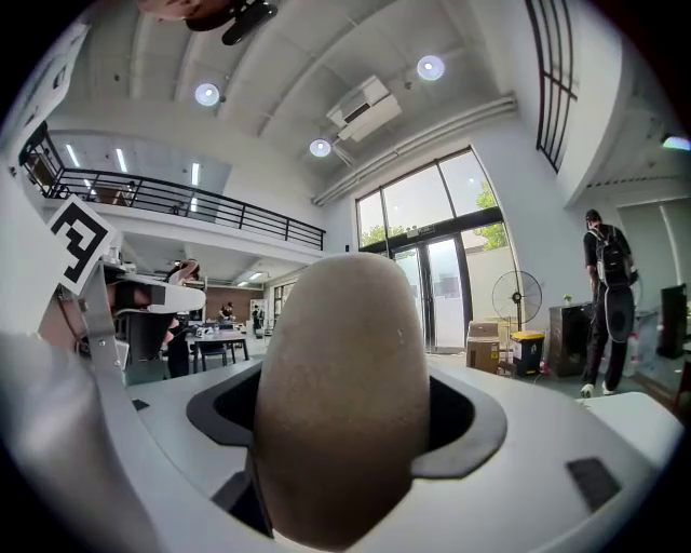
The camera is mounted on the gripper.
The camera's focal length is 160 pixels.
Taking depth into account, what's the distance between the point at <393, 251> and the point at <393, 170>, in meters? 2.08 m.
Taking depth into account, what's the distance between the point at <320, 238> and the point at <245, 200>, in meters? 2.36 m.
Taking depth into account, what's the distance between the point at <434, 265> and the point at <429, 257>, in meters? 0.20 m.
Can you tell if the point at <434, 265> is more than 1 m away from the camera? Yes.
